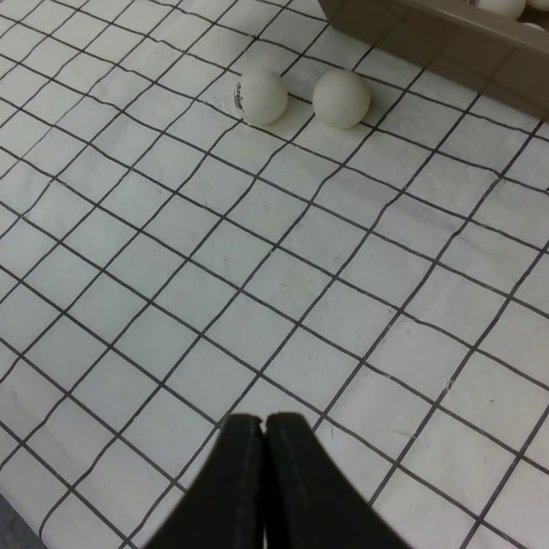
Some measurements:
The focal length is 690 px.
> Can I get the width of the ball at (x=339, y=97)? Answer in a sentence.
The estimated width of the ball at (x=339, y=97) is 4.1cm.
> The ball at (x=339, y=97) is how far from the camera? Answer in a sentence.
From the lens, the ball at (x=339, y=97) is about 48.6cm away.
